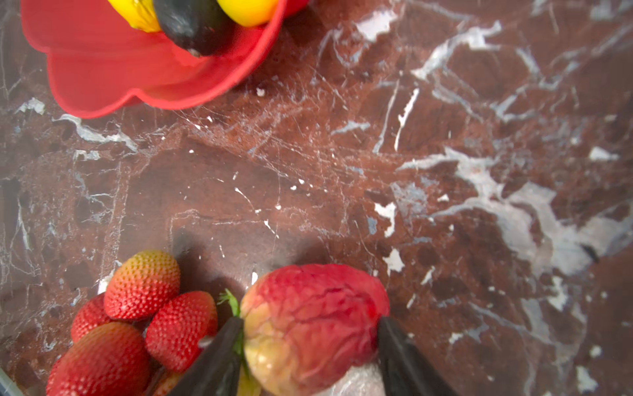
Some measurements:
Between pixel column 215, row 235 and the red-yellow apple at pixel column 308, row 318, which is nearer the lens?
The red-yellow apple at pixel column 308, row 318 is nearer.
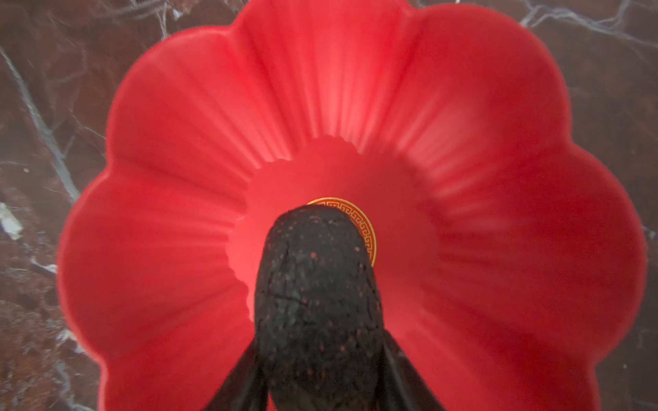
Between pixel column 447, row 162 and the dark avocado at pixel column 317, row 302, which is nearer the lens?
The dark avocado at pixel column 317, row 302 is nearer.
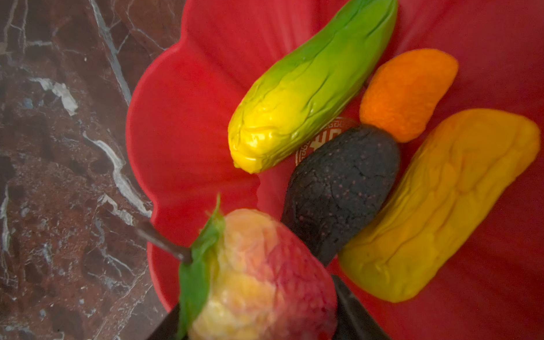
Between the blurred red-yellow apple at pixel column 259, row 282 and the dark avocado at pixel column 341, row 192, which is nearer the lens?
The blurred red-yellow apple is nearer.
